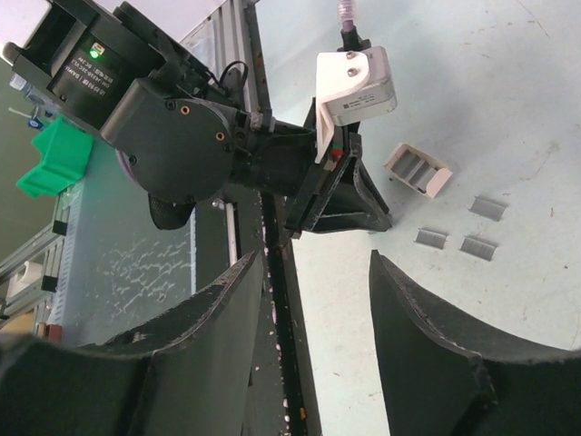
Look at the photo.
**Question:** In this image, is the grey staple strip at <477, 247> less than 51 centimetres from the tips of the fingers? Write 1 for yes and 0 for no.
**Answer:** 1

